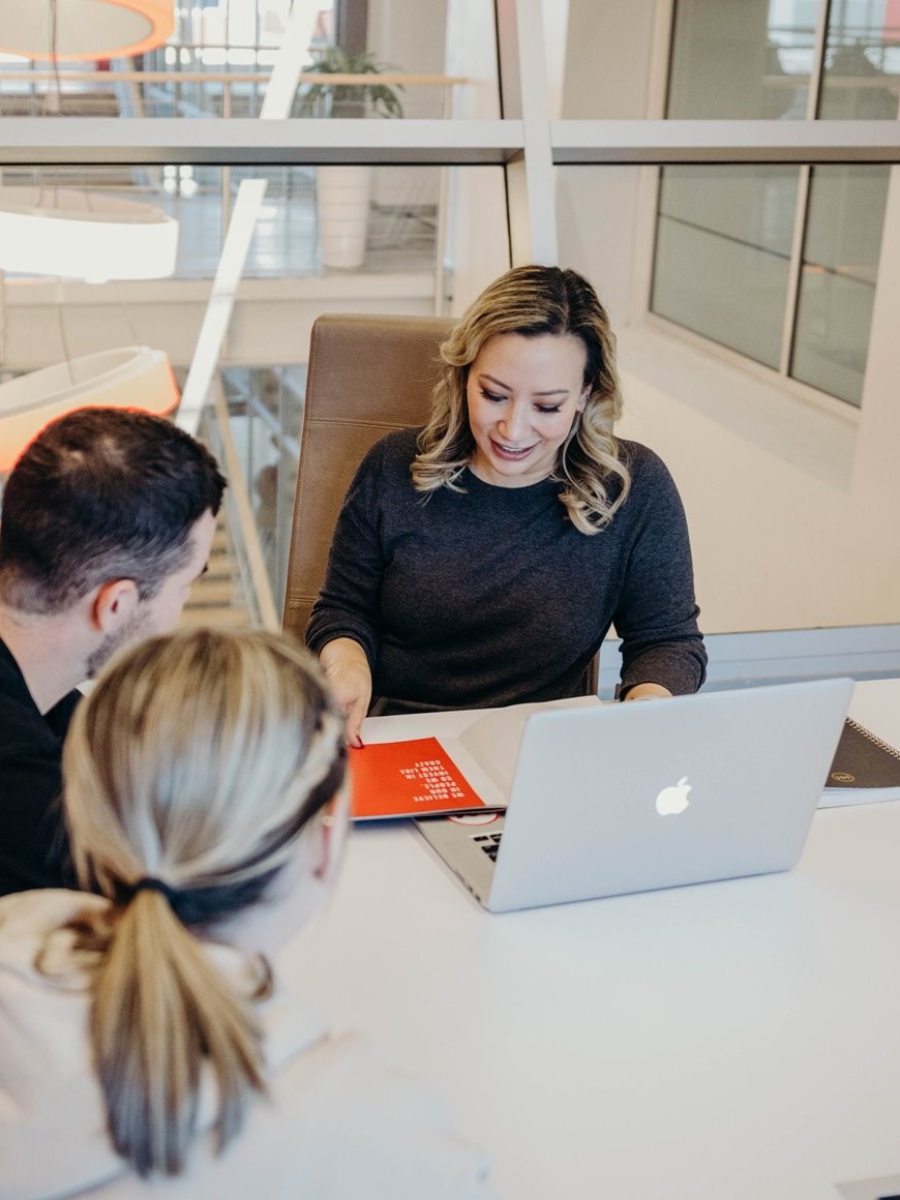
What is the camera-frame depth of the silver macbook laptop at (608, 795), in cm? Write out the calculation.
Edges: (418, 825), (831, 765)
True span across the view ≈ 38.4 cm
Span in the image = √((831 − 418)² + (825 − 765)²) = 417 px
Focal length ≈ 1520 px
Depth = focal length × true span / span in the image = 1520 × 38.4 / 417 = 140.0 cm
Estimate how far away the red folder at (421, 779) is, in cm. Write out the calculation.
Edges: (355, 819), (490, 808)
True span across the view ≈ 14.9 cm
Span in the image = √((490 − 355)² + (819 − 808)²) = 135 px
Depth = focal length × true span / span in the image = 1520 × 14.9 / 135 = 167.8 cm
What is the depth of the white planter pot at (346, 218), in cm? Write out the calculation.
Edges: (343, 167), (343, 271)
True span across the view ≈ 22.8 cm
Span in the image = 271 − 167 = 104 px
Depth = focal length × true span / span in the image = 1520 × 22.8 / 104 = 333.2 cm
